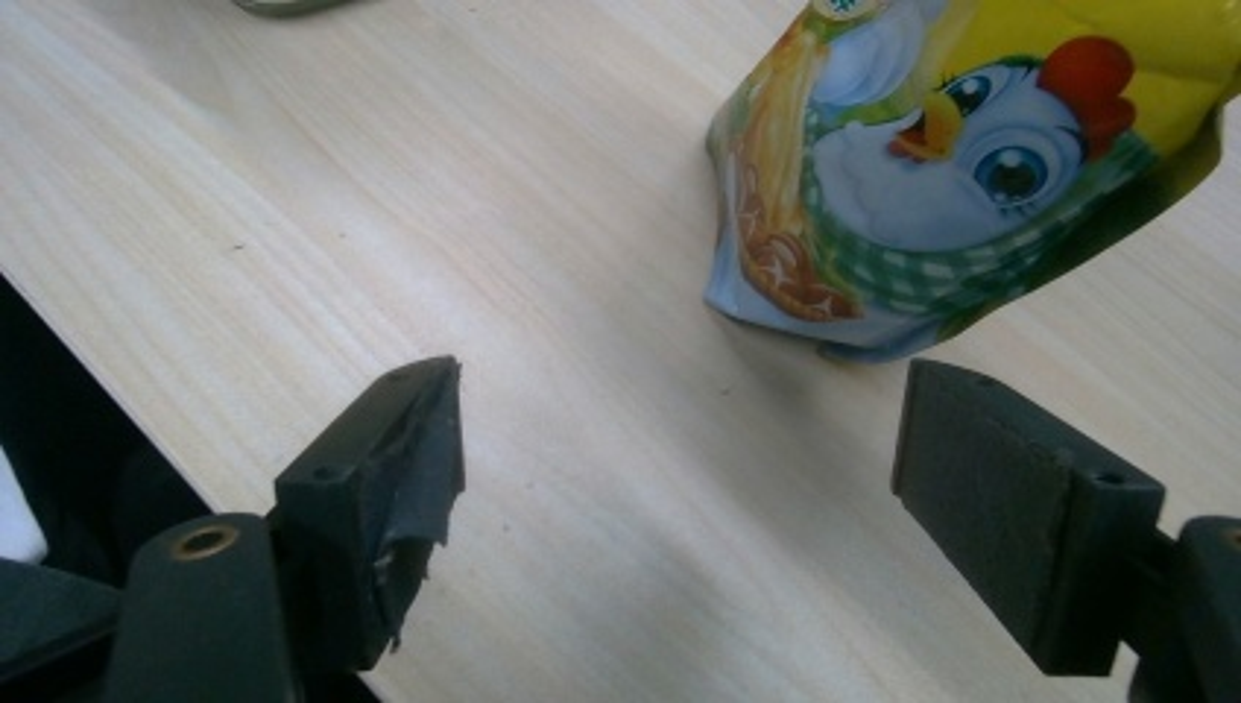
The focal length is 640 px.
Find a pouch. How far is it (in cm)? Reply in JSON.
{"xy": [949, 162], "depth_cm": 10.3}
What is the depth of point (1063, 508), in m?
0.068
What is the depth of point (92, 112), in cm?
16.1
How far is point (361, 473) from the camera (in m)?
0.065
